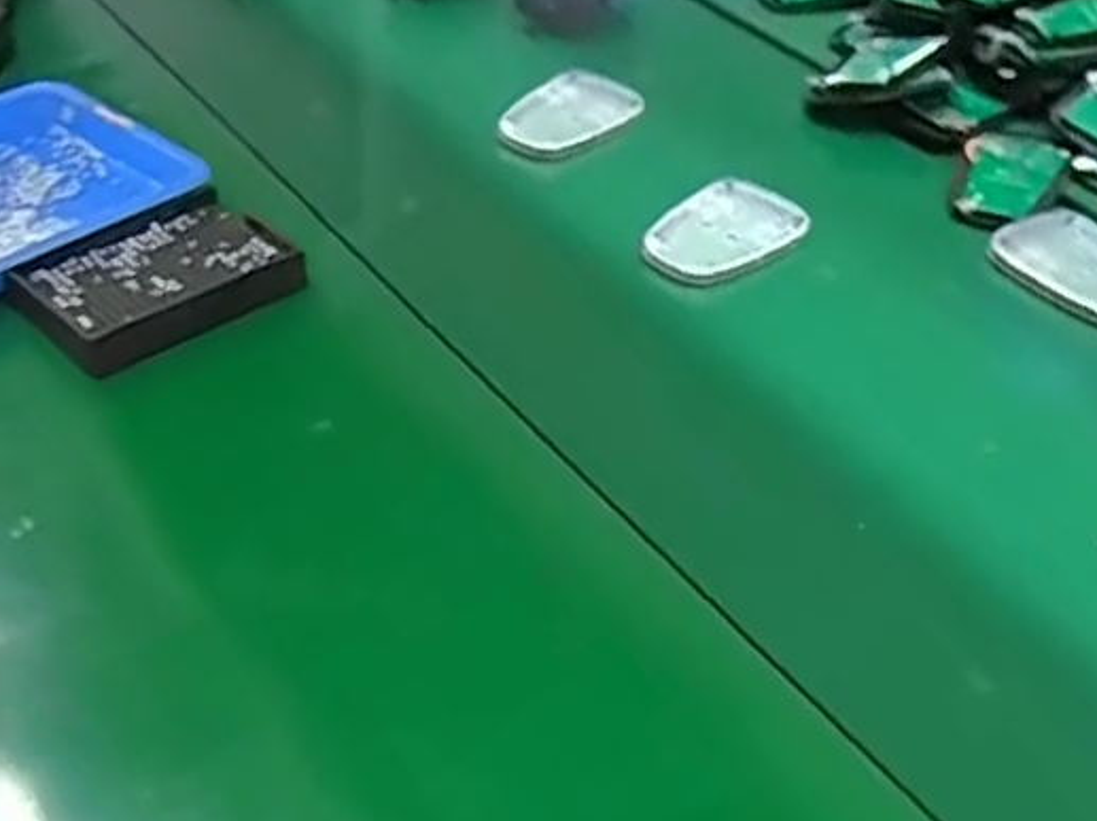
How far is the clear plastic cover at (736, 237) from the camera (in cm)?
70.9
